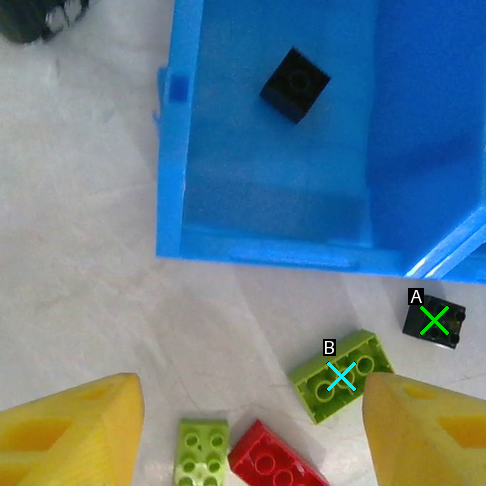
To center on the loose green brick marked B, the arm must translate right.
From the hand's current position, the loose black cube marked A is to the right.
